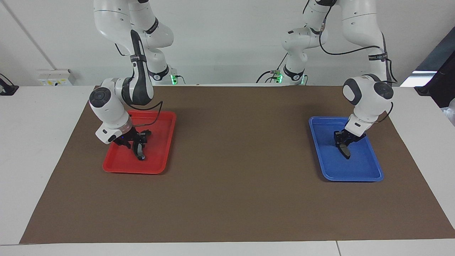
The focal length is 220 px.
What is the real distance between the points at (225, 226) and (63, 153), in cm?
78.7
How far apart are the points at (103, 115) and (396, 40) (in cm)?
216.9
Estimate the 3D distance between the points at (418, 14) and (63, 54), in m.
2.727
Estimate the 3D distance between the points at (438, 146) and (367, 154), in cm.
38.6
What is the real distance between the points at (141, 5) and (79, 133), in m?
0.652
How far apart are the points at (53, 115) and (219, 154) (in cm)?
86.4
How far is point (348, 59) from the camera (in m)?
1.902
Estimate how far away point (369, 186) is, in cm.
91.9
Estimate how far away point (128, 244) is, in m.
0.773
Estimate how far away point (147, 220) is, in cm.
82.0
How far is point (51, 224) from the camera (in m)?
0.801
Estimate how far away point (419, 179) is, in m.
0.947
